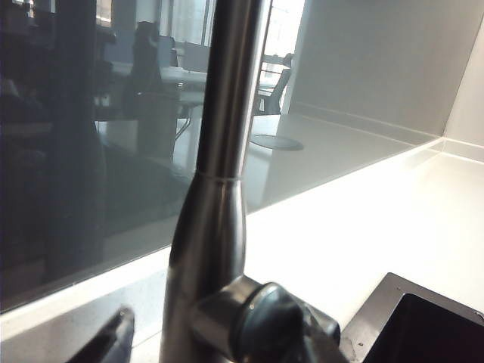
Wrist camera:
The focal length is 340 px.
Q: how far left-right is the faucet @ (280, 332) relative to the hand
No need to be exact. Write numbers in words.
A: Right by two centimetres
